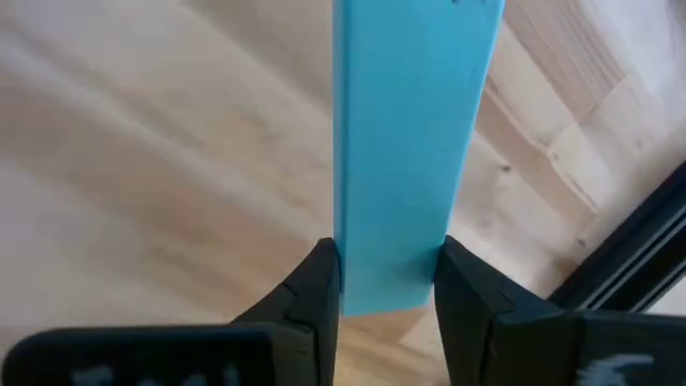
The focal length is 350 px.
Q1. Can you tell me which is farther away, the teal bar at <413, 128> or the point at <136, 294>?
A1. the point at <136, 294>

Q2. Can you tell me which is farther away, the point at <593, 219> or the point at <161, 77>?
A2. the point at <593, 219>

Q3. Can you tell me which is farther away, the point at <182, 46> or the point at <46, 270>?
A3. the point at <46, 270>

